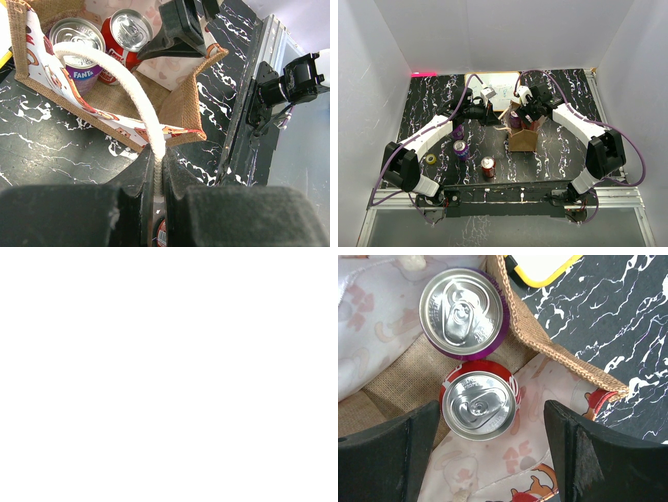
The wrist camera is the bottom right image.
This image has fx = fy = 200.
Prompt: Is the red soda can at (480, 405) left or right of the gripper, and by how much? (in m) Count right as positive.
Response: -0.009

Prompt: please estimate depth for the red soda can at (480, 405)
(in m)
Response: 0.148

